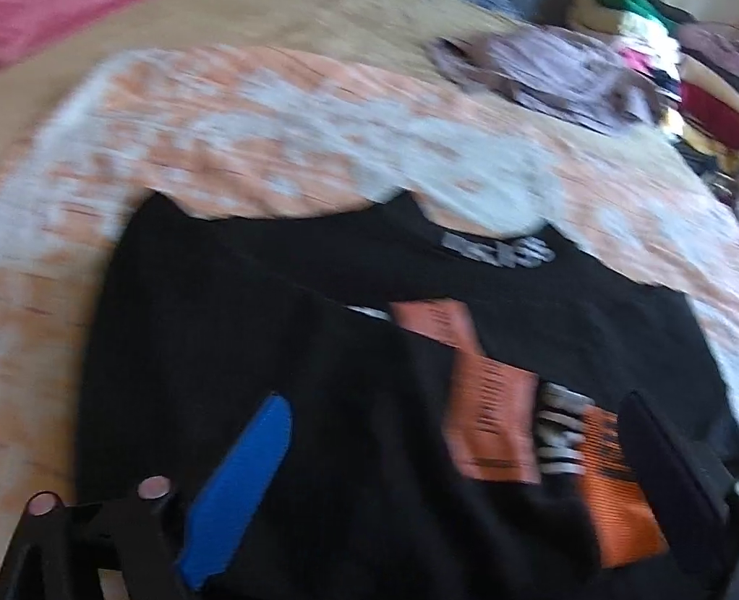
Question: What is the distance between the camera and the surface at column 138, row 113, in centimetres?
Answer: 32.6

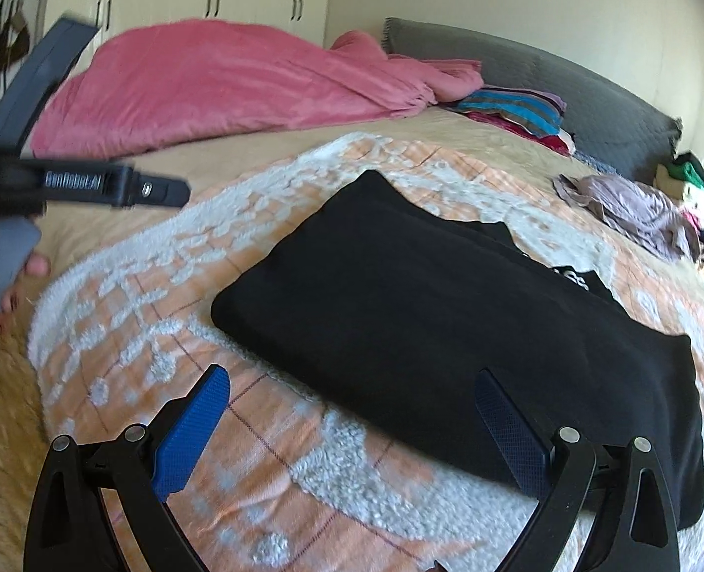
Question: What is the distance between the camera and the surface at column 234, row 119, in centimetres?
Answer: 53.6

